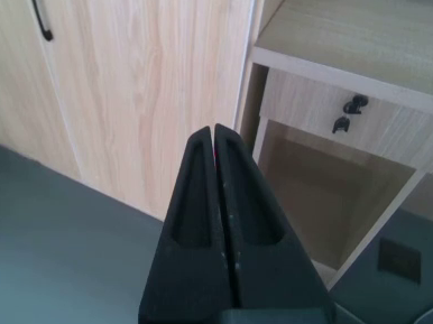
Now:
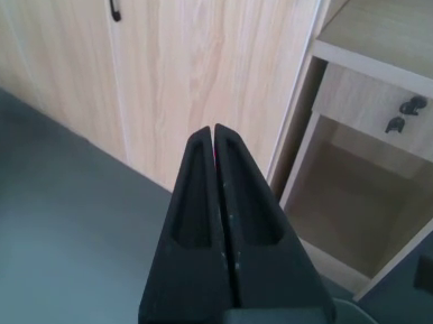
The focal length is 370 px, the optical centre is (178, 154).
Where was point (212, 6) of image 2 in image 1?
[145, 19]
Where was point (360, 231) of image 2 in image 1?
[322, 224]
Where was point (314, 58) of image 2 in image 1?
[255, 65]
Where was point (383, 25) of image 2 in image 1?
[318, 25]
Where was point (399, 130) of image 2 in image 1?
[346, 129]
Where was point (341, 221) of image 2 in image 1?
[303, 216]
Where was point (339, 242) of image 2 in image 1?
[303, 238]
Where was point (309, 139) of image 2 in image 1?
[260, 144]
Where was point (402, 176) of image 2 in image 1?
[355, 164]
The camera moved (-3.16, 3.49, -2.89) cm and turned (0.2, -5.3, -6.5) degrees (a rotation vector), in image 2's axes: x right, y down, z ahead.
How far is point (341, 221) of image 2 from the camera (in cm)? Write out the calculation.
Match in image 1: (303, 216)
Lens distortion: small
Corrected for the turn = (303, 216) rotated by (-0.2, 5.3, 6.5) degrees = (334, 236)
Shift in y = 236 - 221 = 15 px
Pixels from centre = 236 - 154 = 82 px
Depth = (focal length · move down - pixels from centre · move ahead) / shift = (370 · 3.49 - 82 · (-2.89)) / 15 = (1291.3 - (-236.98)) / 15 = 1528.28 / 15 = 101.9 cm
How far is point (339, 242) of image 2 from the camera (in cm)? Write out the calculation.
Match in image 1: (303, 238)
Lens distortion: small
Corrected for the turn = (303, 238) rotated by (-0.2, 5.3, 6.5) degrees = (332, 258)
Shift in y = 258 - 242 = 16 px
Pixels from centre = 258 - 154 = 104 px
Depth = (focal length · move down - pixels from centre · move ahead) / shift = (370 · 3.49 - 104 · (-2.89)) / 16 = (1291.3 - (-300.56)) / 16 = 1591.86 / 16 = 99.5 cm
